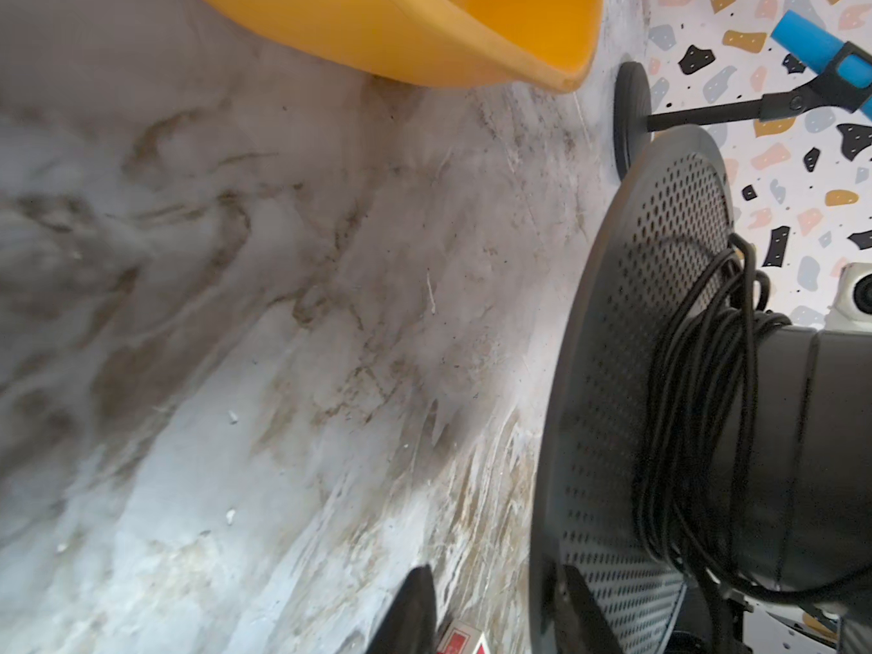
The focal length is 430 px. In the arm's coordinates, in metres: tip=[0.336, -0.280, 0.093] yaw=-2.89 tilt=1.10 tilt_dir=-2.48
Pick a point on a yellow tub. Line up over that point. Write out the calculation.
Yellow tub: at (422, 12)
Going straight down, the gripper lands at: (259, 513)
Offset right in the image ≈ -0.004 m
Offset up in the image ≈ 0.114 m
Image right, in the arm's axes = (cos(yaw), sin(yaw)) = (cos(-2.89), sin(-2.89)) = (-0.969, -0.249)
Image up, in the arm's axes = (-sin(yaw), cos(yaw)) = (0.249, -0.969)
Move = offset right × image right + offset up × image up = -0.004 × (-0.969, -0.249) + 0.114 × (0.249, -0.969) = (0.032, -0.109) m
New position = tip + move = (0.336, -0.280) + (0.032, -0.109) = (0.368, -0.389) m
Length of the move = √(0.032² + (-0.109)²) = 0.114 m
Lined up already (within 0.02 m)? 0.114 ≥ 0.02, so no
